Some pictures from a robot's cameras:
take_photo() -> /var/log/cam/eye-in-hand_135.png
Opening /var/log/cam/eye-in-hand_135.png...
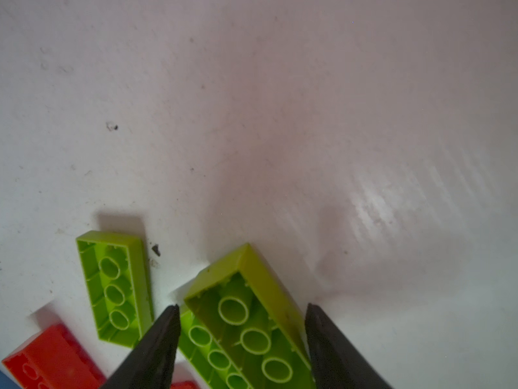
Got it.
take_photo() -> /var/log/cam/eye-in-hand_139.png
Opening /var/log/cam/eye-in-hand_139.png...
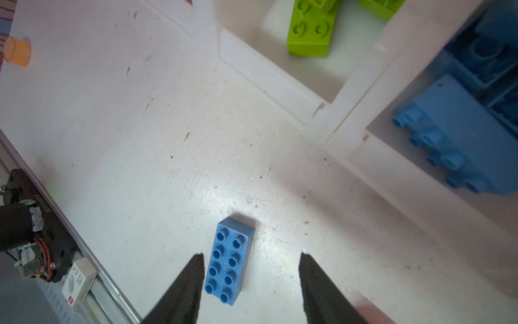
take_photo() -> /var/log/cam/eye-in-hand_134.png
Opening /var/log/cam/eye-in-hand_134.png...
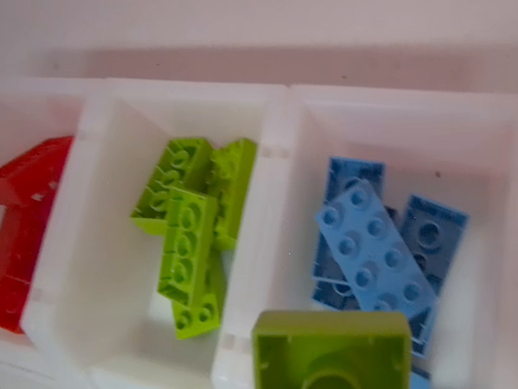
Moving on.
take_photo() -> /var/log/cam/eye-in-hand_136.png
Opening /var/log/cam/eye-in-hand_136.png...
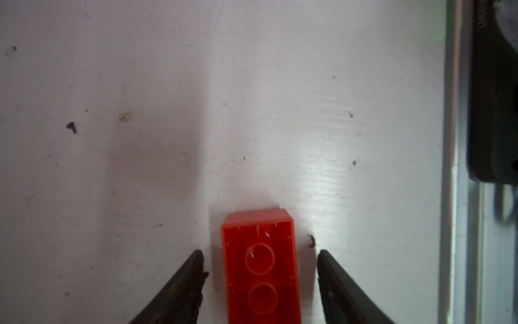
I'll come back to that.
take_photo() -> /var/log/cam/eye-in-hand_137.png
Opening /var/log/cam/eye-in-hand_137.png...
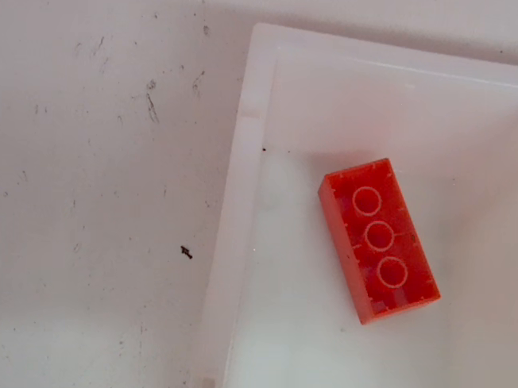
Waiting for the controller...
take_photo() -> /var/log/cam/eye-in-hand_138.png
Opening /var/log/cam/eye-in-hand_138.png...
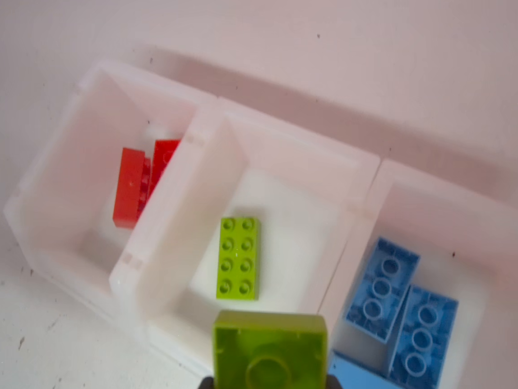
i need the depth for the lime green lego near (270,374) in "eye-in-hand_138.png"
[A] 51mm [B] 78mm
[B] 78mm
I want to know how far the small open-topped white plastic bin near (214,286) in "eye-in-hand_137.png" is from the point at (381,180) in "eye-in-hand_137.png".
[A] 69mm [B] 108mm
[B] 108mm
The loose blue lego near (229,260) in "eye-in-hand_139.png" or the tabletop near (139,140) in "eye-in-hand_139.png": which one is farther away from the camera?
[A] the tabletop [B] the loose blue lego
[A] the tabletop
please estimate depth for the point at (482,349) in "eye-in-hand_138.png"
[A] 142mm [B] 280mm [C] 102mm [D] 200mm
[D] 200mm
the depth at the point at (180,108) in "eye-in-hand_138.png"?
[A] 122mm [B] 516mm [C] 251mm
[C] 251mm
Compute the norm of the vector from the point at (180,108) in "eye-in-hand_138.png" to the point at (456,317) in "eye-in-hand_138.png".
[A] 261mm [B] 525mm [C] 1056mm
[A] 261mm
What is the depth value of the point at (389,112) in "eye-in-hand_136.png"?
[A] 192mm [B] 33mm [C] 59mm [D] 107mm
[D] 107mm
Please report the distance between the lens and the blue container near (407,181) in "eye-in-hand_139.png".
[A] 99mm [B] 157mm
[A] 99mm
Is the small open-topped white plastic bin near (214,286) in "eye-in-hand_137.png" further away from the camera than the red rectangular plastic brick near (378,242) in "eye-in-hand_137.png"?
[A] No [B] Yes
[A] No
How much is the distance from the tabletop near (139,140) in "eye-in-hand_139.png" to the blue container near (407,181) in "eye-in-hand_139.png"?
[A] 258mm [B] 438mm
[A] 258mm
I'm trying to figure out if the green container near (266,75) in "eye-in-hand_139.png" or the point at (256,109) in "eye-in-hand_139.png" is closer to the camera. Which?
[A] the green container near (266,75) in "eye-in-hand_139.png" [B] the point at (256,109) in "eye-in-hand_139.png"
[A] the green container near (266,75) in "eye-in-hand_139.png"
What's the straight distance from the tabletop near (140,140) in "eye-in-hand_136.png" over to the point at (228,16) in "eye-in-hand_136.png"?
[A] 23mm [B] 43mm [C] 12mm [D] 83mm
[D] 83mm
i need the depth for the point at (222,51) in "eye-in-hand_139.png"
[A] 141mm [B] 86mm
[A] 141mm
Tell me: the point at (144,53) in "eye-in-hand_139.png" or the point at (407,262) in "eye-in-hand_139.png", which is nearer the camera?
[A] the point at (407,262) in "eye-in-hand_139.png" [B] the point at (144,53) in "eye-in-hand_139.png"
[A] the point at (407,262) in "eye-in-hand_139.png"
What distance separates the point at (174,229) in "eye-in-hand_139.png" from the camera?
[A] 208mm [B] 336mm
[A] 208mm
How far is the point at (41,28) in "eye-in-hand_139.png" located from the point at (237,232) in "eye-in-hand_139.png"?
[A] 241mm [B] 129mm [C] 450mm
[C] 450mm
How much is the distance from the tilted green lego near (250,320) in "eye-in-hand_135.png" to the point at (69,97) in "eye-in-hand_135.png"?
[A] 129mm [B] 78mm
[A] 129mm
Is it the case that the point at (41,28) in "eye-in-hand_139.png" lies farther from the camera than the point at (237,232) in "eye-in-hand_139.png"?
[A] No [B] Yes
[B] Yes
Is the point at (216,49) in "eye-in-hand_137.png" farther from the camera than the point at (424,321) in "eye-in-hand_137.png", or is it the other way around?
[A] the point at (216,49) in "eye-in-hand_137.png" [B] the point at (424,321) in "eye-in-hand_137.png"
[A] the point at (216,49) in "eye-in-hand_137.png"
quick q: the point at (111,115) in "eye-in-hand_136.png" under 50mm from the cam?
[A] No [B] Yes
[A] No
